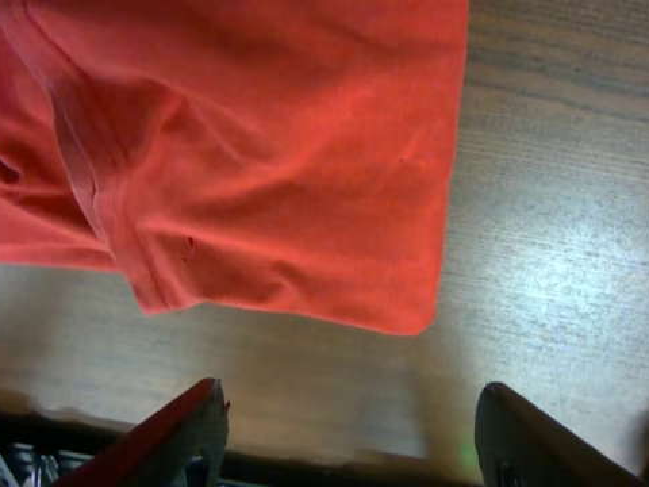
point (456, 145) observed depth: 8.1 inches
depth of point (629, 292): 9.2 inches
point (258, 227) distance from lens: 8.3 inches
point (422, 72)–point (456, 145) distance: 1.8 inches
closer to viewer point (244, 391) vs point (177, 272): point (177, 272)
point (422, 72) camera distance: 6.9 inches
